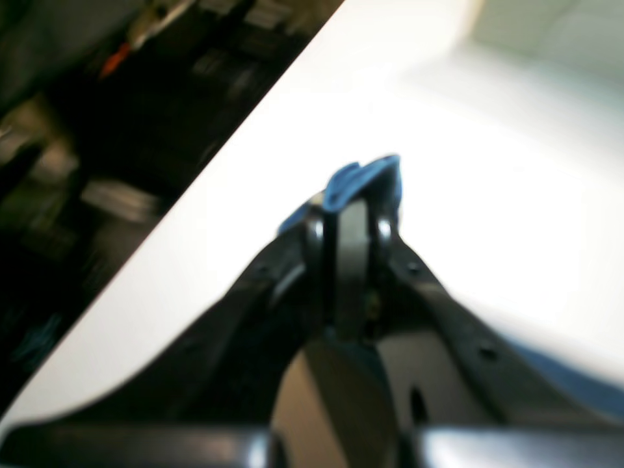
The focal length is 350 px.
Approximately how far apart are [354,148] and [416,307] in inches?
15.80

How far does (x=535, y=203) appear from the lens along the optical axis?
0.404m

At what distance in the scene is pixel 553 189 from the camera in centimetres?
41.5

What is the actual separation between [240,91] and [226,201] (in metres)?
0.662

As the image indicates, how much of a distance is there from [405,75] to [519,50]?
16.5cm

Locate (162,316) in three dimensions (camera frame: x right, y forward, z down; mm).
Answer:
(-141, 346, 79)

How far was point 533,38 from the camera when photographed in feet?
1.562

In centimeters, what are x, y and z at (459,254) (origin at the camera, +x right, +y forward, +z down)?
(16.0, 37.2, 2.2)

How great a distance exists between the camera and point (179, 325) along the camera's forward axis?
340 mm

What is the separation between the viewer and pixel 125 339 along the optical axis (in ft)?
1.098

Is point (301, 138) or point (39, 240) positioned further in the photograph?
point (39, 240)

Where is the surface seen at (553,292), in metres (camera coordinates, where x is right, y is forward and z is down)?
(0.249, 0.345, 0.061)

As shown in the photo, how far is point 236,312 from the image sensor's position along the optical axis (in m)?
0.072

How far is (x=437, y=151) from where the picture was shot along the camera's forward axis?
45.3cm

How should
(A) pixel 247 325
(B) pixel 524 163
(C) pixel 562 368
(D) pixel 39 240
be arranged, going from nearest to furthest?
1. (A) pixel 247 325
2. (C) pixel 562 368
3. (B) pixel 524 163
4. (D) pixel 39 240

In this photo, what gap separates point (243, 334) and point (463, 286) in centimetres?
33.4

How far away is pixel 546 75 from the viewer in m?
0.500

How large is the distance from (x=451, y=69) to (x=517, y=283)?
36.6cm

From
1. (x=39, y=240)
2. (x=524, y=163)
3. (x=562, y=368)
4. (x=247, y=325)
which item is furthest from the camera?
(x=39, y=240)

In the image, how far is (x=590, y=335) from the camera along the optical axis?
319 mm

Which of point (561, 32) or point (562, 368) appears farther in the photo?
point (561, 32)

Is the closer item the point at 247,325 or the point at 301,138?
the point at 247,325

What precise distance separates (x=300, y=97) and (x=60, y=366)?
0.420 m
